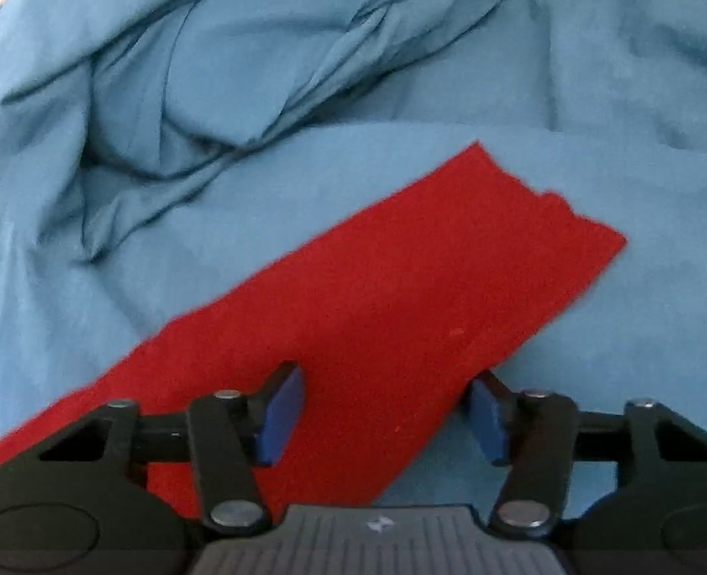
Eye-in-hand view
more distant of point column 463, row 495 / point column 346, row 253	point column 346, row 253
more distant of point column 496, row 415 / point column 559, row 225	point column 559, row 225
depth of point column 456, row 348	5.5 inches
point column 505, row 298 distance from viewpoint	5.8 inches
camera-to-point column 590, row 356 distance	5.5 inches
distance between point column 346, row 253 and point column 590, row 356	3.5 inches
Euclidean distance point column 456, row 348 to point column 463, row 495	1.7 inches
